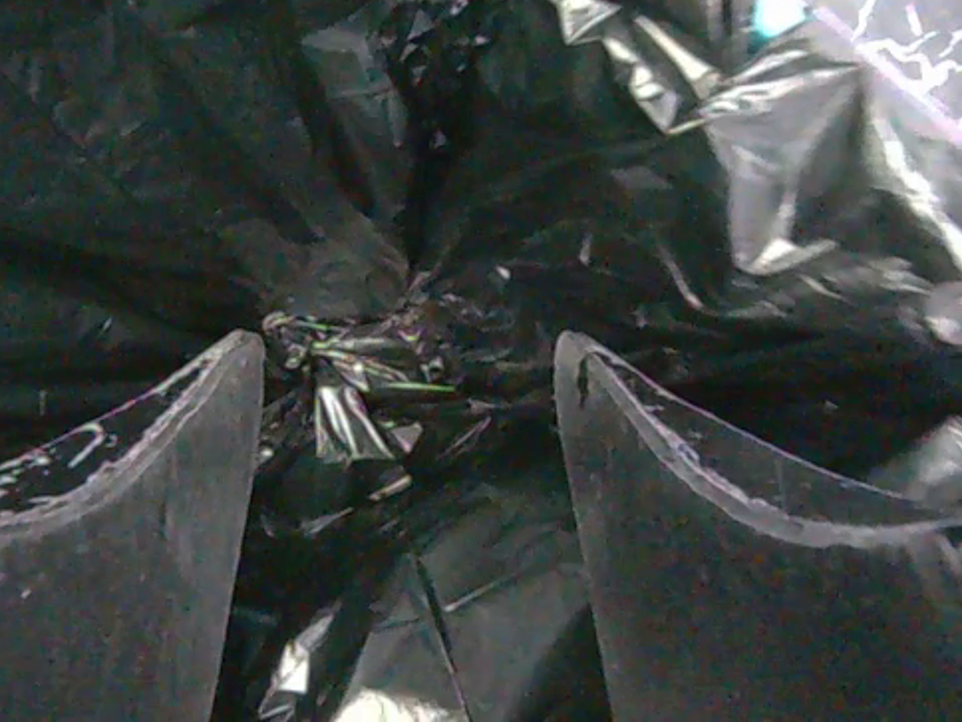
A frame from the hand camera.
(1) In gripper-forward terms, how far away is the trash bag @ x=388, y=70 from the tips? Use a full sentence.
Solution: Ignoring sideways offset, the trash bag @ x=388, y=70 is ahead of the fingertips along the approach axis by 4.2 centimetres.
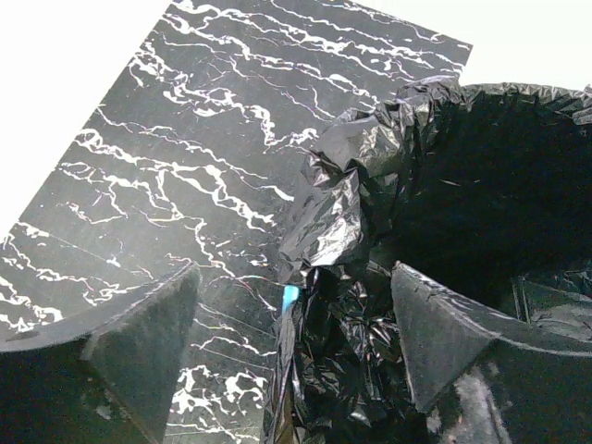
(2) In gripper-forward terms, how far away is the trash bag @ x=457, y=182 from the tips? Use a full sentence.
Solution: Ignoring sideways offset, the trash bag @ x=457, y=182 is ahead of the fingertips along the approach axis by 11.0 centimetres.
